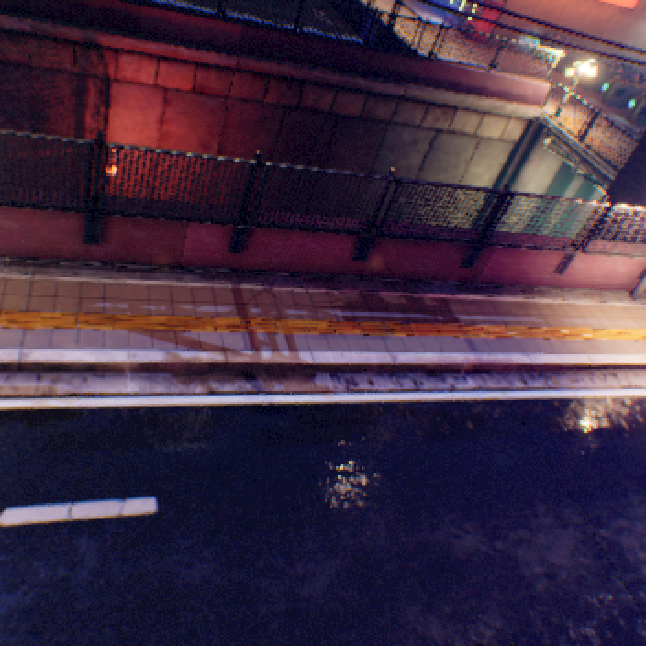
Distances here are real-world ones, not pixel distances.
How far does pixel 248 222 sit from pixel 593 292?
806 cm

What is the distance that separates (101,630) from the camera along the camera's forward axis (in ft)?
19.3

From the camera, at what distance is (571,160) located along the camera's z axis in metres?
22.6

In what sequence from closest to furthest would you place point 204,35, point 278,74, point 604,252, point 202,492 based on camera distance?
1. point 202,492
2. point 604,252
3. point 204,35
4. point 278,74

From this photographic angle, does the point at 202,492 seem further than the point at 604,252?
No

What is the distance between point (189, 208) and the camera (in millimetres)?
9354

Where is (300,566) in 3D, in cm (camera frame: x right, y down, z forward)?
(-29, 271, 699)

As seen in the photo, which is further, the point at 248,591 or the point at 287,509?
the point at 287,509

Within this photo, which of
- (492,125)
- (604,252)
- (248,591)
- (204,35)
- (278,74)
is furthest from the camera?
(492,125)

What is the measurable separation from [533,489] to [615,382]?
12.1 ft

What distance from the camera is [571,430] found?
33.1ft

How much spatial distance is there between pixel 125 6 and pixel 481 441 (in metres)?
15.2

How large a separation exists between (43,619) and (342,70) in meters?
17.9

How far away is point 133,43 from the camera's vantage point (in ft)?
53.6

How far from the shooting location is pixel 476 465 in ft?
29.2

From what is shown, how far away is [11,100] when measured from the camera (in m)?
16.7

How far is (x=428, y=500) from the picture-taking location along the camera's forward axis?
26.9ft

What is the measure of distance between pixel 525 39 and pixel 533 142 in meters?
9.75

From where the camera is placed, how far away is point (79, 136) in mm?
18107

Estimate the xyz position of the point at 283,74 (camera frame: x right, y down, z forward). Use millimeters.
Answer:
(-1314, -8152, 18342)

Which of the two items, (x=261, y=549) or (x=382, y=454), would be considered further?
(x=382, y=454)

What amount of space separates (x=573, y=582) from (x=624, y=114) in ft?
78.0

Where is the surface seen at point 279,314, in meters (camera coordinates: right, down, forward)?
(-0.74, -0.18, 9.67)
